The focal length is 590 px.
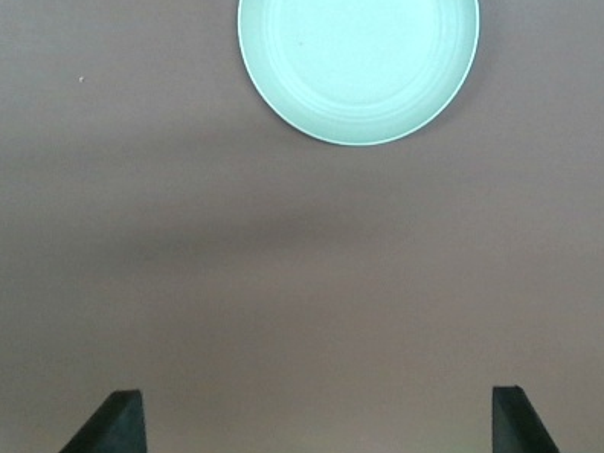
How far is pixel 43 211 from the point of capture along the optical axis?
656 mm

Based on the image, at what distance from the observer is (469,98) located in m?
0.56

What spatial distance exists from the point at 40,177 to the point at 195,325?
0.748ft

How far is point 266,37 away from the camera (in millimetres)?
559

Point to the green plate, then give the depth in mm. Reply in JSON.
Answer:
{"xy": [357, 22], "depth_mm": 549}

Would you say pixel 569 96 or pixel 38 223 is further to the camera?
pixel 38 223

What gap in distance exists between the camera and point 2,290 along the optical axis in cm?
69.2

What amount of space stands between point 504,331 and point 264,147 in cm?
32.5

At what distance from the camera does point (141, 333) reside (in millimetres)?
688

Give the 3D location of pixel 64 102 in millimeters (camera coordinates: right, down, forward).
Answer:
(-240, -127, 615)

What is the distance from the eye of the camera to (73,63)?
601 mm

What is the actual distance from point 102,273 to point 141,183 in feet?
0.37

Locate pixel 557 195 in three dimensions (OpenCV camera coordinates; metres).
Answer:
(0.260, -0.031, 0.579)

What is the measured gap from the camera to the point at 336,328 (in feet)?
2.16

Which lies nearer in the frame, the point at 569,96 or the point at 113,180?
the point at 569,96

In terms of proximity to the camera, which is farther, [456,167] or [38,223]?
[38,223]

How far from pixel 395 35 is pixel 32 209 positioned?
42.4 cm

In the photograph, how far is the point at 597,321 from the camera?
616mm
